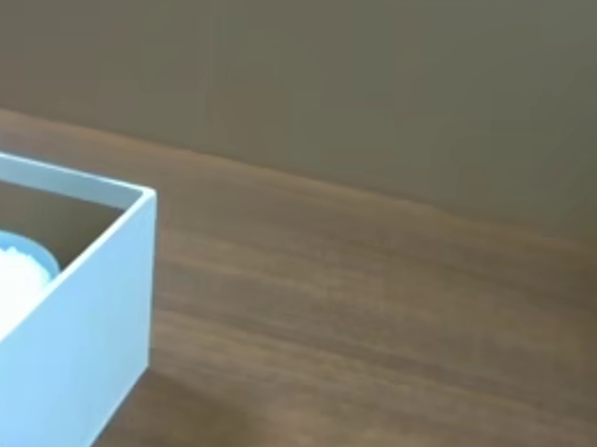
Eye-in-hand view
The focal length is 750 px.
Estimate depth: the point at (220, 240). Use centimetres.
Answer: About 52.6 centimetres.
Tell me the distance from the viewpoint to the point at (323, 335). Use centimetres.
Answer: About 44.3 centimetres.
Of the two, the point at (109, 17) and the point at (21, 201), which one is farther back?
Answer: The point at (109, 17).
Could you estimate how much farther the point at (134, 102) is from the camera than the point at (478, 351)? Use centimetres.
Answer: About 20.3 centimetres.
